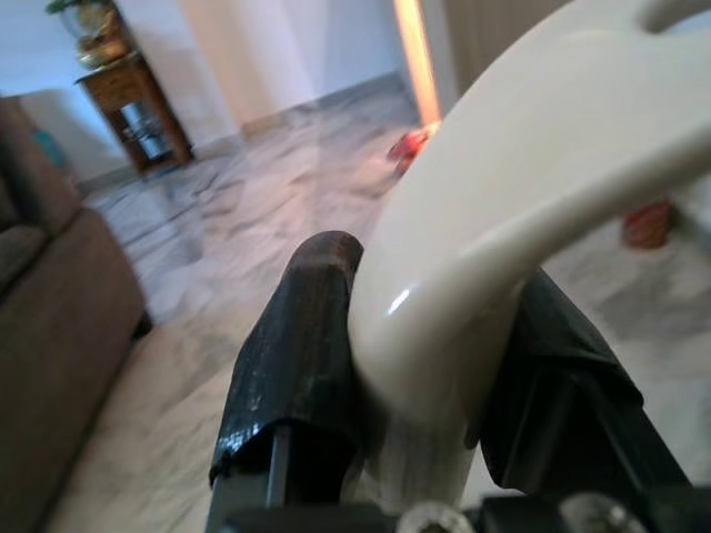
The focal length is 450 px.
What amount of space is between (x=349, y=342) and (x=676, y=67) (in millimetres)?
53

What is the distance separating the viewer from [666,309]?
0.95 metres

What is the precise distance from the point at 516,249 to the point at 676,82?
2.6 cm

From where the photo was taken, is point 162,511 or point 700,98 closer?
point 700,98

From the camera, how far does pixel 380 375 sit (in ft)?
0.20

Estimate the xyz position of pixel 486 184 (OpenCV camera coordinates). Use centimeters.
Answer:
(2.0, -1.1, 6.6)

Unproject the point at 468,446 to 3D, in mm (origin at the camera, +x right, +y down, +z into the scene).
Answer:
(19, 31, 74)

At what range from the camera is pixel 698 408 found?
82.3cm

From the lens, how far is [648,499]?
63mm

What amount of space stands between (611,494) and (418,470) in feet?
0.10

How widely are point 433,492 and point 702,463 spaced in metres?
0.96

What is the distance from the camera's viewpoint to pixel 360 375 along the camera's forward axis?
0.06 metres

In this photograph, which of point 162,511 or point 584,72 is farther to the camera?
point 162,511

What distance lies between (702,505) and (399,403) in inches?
2.27

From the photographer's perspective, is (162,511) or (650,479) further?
(162,511)

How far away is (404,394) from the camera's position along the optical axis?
0.200 ft

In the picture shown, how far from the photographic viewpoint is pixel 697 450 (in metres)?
0.79

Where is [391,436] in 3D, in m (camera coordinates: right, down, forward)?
(0.006, 0.026, 0.066)

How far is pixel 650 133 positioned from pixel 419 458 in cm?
5.4

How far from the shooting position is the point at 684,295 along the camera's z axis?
95.8cm

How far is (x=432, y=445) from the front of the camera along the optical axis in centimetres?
6.8
